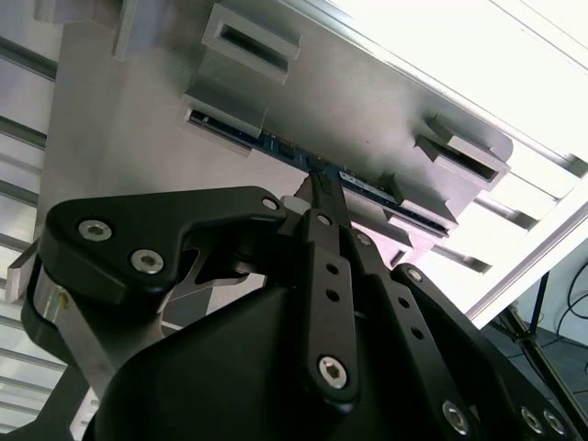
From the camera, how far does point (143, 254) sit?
0.08m

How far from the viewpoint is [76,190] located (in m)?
0.20

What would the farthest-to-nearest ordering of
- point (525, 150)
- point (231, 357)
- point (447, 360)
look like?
1. point (525, 150)
2. point (447, 360)
3. point (231, 357)

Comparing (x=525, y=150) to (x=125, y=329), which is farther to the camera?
(x=525, y=150)

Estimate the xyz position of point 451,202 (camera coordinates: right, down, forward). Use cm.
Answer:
(8.9, -0.8, 20.3)

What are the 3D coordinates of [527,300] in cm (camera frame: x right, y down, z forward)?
(77.5, 27.5, 118.9)

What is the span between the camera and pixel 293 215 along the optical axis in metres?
0.13

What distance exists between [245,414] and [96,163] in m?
0.17

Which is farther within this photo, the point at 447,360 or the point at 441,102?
the point at 441,102

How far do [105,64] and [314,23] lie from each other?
9.6cm

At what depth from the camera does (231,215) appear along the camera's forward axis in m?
0.10

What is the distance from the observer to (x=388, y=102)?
0.569 ft

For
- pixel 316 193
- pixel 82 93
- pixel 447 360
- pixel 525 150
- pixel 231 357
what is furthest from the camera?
pixel 525 150

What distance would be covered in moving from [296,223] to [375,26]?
10.0cm

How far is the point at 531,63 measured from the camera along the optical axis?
0.552 ft

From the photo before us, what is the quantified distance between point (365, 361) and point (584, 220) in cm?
21.1

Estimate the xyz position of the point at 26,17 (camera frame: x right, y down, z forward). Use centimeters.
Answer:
(-11.8, -8.8, 15.9)

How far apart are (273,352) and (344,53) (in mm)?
137

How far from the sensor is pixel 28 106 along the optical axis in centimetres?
18.0

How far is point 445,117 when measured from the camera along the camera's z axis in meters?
0.18

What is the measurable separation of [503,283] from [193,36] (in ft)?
0.79

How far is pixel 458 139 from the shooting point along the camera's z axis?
6.21 inches

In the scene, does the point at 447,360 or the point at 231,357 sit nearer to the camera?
the point at 231,357
